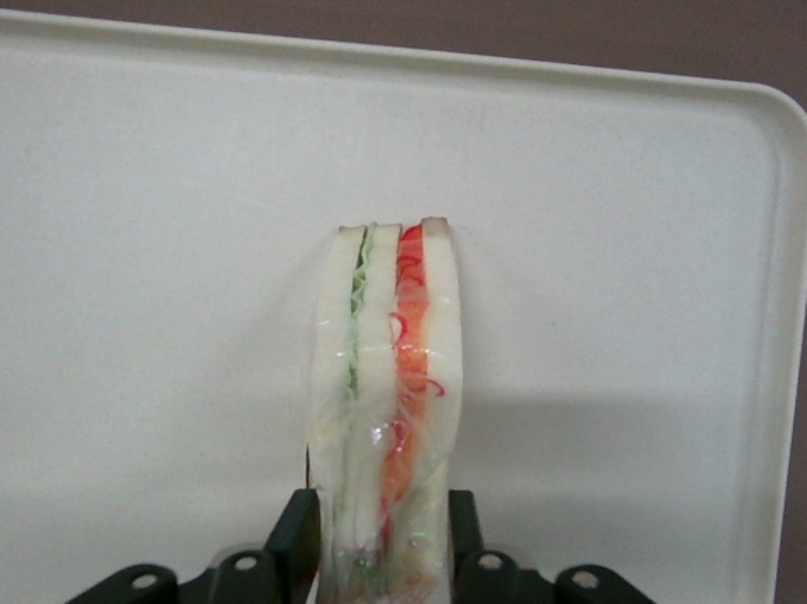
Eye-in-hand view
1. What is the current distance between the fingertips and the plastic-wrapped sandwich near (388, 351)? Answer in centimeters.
5.0 centimeters away.
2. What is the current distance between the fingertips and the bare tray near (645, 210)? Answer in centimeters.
17.1 centimeters away.
